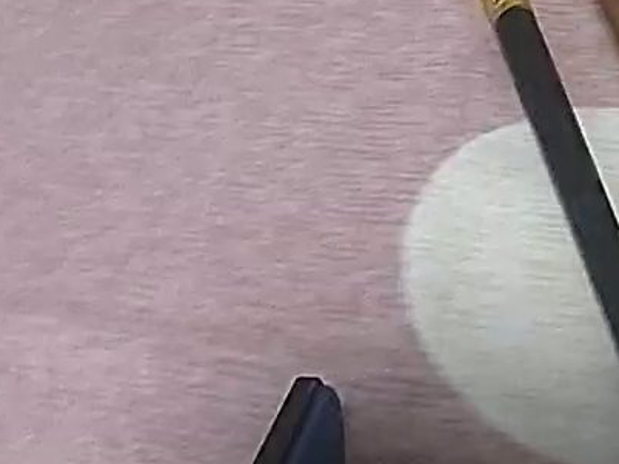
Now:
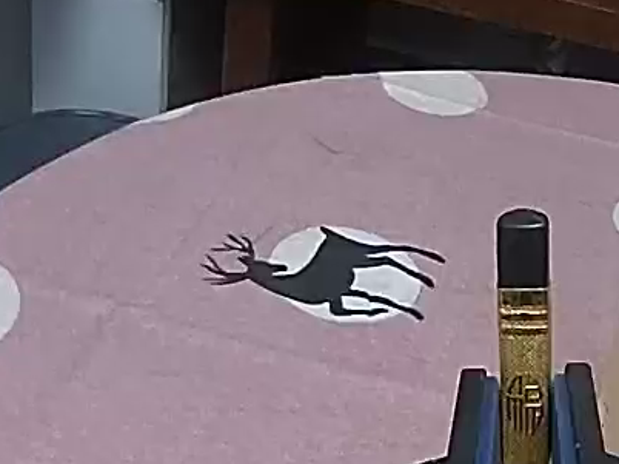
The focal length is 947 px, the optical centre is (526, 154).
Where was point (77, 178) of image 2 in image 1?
out of view
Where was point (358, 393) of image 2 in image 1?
out of view
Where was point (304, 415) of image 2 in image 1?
out of view
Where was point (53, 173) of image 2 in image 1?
out of view
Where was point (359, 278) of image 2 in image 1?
out of view
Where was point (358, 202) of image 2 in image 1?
out of view
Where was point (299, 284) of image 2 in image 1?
out of view
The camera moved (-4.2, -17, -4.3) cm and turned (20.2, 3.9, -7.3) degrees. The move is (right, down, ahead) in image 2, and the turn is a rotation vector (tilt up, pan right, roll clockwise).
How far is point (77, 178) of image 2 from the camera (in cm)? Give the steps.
Match in image 1: out of view, so can't triangulate
Depth ≈ 44.8 cm
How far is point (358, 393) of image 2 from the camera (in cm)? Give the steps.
Match in image 1: out of view, so can't triangulate
Depth ≈ 37.3 cm
